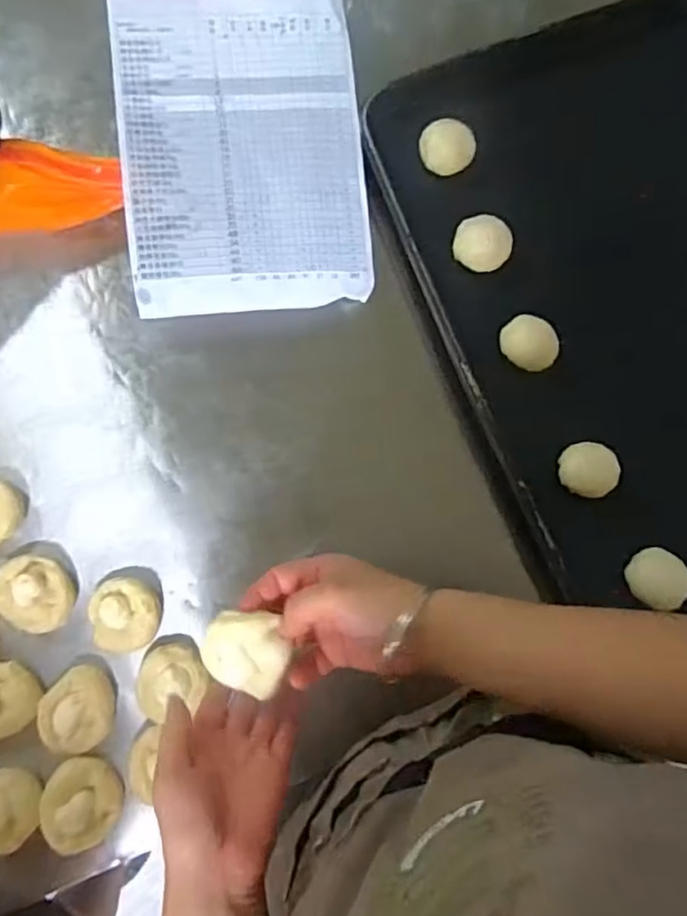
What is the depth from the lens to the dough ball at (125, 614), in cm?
52.7
